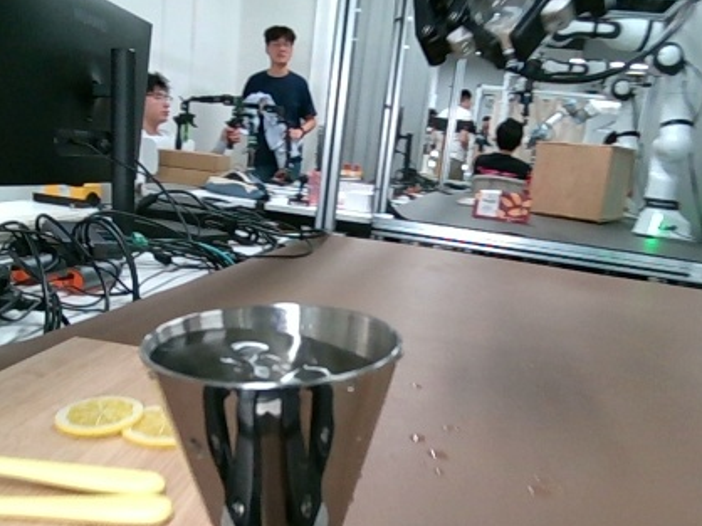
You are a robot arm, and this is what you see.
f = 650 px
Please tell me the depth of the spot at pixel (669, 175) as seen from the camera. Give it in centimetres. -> ~265.5 centimetres
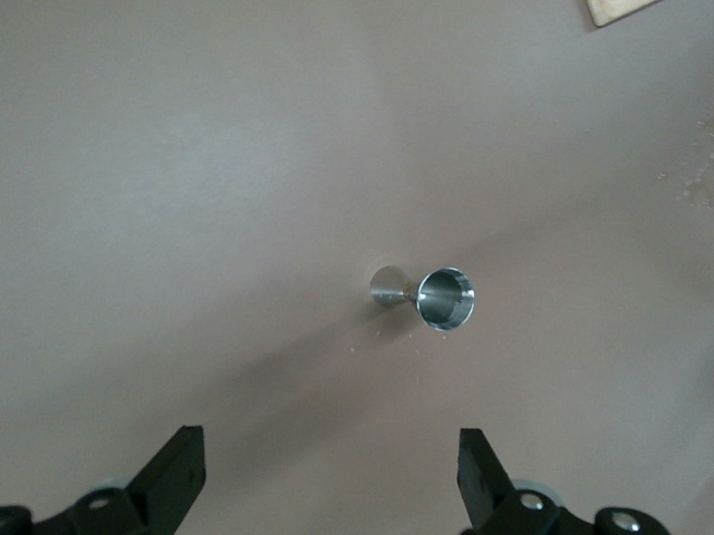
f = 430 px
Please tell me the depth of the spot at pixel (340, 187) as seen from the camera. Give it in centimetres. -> ~40.8 centimetres
